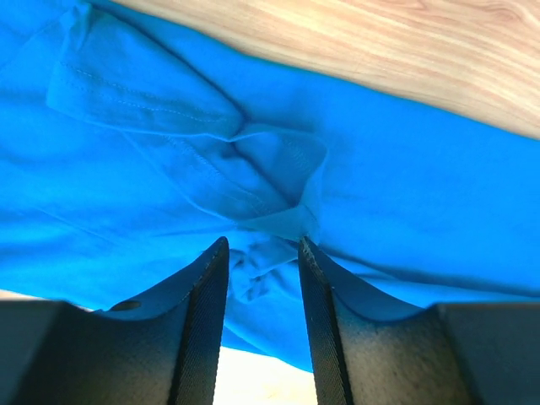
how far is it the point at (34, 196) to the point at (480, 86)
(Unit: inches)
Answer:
Approx. 10.1 in.
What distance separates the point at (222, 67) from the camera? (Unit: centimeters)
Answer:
Approx. 16.9 cm.
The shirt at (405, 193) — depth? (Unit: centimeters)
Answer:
Approx. 19.2 cm.
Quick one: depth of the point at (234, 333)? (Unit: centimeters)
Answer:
Approx. 21.2 cm.
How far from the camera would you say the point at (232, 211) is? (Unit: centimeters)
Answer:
Approx. 18.2 cm.
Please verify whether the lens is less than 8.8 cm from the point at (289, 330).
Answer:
No.
